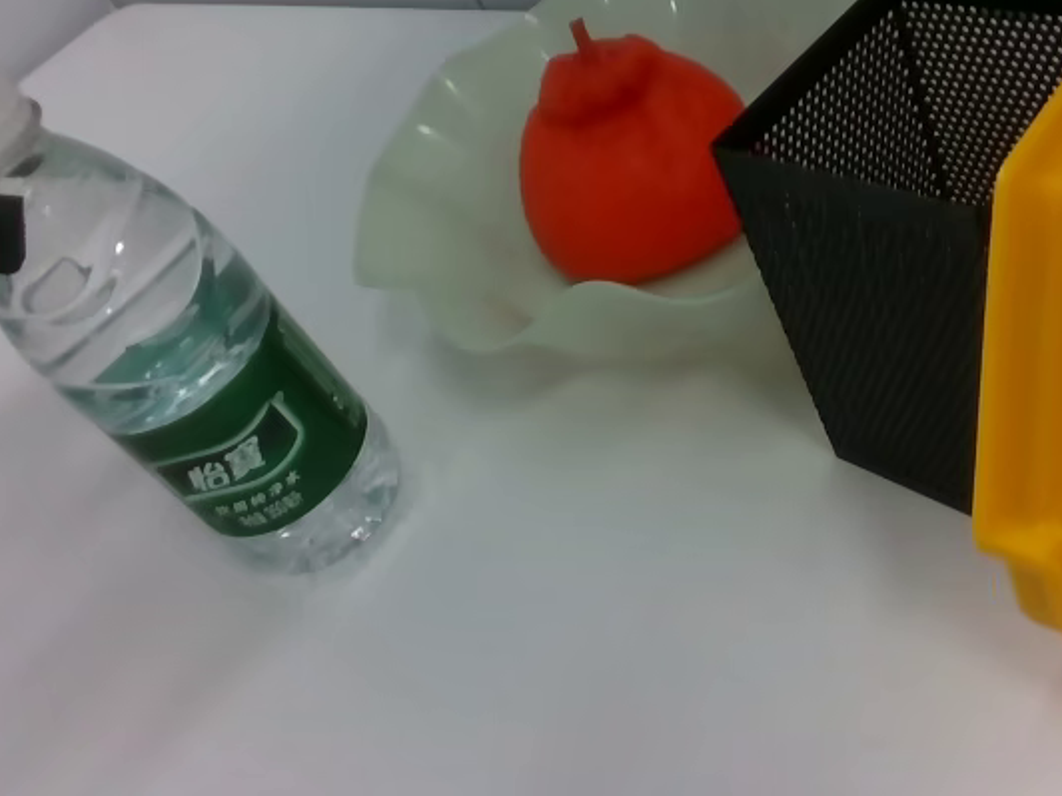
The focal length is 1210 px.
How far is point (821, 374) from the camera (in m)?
0.304
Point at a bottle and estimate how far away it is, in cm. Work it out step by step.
Location: (226, 417)
Edges: (75, 406), (225, 235)
Span in pixels = √((225 − 75)² + (406 − 235)²) = 227 px
True span ≈ 5.9 cm
Depth = focal length × true span ÷ span in pixels = 1210 × 5.9 ÷ 227 = 31.4 cm
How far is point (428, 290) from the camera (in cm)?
39.3
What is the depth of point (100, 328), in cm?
29.7
